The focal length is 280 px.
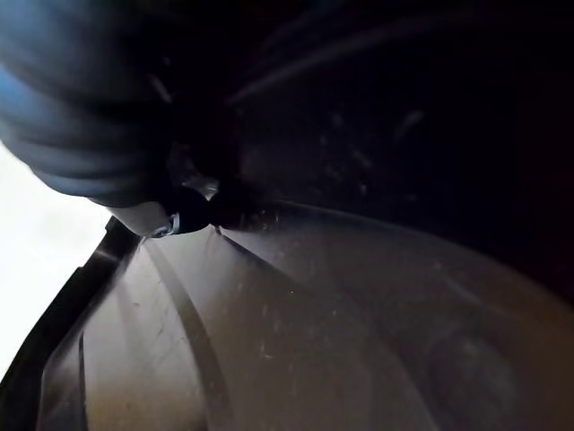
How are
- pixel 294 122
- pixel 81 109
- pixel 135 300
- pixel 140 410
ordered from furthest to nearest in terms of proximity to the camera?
pixel 135 300 → pixel 140 410 → pixel 294 122 → pixel 81 109

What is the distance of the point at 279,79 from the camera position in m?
0.073

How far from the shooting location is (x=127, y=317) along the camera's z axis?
154 millimetres

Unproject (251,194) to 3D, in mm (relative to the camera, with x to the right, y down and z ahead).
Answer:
(-8, -13, 104)

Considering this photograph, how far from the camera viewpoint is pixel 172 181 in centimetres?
9.7

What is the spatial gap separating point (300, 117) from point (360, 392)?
0.230ft

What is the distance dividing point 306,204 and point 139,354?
0.107 meters

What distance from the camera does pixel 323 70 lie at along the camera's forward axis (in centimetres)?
6.9

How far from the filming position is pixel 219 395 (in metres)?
0.094

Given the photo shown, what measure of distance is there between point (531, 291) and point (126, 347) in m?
0.159

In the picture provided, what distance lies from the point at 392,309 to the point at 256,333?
44 mm

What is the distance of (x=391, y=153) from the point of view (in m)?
0.071

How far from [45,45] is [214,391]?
0.330 feet

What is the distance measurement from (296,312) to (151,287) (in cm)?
9.5

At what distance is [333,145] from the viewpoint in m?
0.078

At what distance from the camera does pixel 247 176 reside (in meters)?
0.099

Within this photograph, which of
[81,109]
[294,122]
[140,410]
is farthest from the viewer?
[140,410]

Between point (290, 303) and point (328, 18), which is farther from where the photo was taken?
point (290, 303)

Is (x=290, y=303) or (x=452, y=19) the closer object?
(x=452, y=19)

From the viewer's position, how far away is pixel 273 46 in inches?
2.66

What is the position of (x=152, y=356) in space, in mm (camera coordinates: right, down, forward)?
(-54, 56, 126)

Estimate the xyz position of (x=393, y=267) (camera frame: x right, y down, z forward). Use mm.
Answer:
(30, 9, 71)

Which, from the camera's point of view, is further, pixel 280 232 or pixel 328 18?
pixel 280 232
